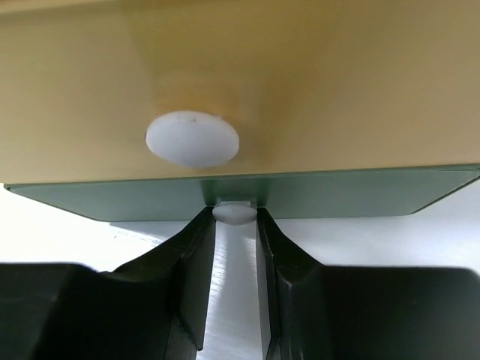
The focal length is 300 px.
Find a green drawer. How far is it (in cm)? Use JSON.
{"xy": [337, 195], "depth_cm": 12.5}
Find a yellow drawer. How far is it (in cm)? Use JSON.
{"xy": [337, 82], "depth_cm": 6.4}
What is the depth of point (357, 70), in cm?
6.1
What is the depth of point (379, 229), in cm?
16.4
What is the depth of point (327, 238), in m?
0.166
